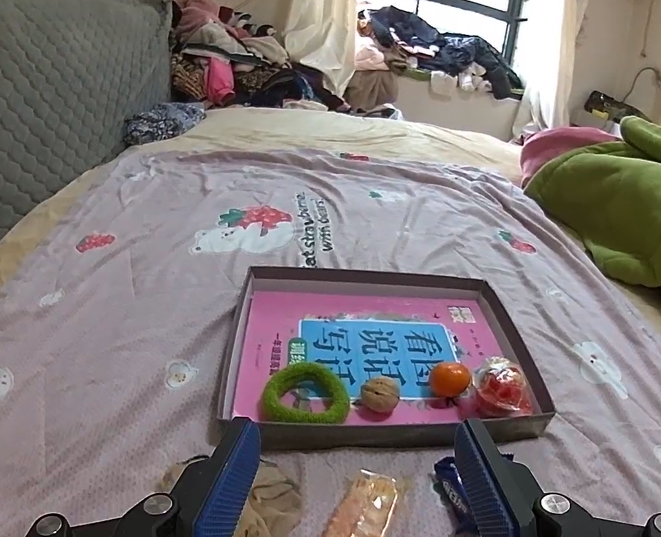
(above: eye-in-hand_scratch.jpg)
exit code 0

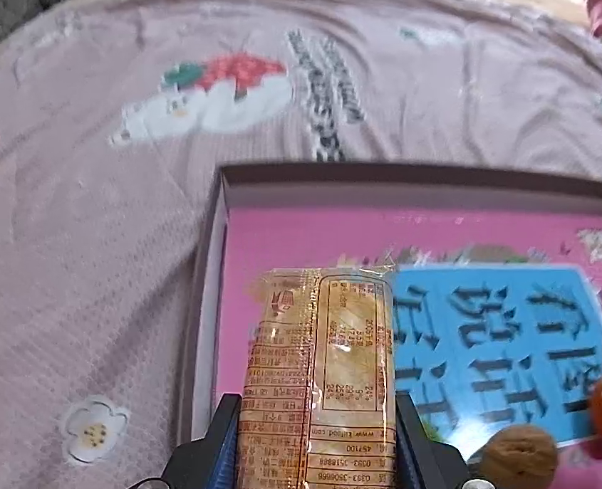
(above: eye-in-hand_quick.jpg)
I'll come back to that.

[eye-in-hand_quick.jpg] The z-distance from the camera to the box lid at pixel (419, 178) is 27.3 centimetres.
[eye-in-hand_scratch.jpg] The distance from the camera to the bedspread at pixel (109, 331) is 39.1 centimetres.
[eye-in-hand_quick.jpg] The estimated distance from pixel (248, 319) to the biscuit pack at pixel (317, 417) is 12.5 centimetres.
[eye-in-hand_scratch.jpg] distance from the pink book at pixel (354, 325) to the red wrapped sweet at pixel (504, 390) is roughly 18.6 centimetres
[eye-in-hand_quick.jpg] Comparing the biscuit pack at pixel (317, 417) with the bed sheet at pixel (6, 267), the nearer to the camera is the biscuit pack.
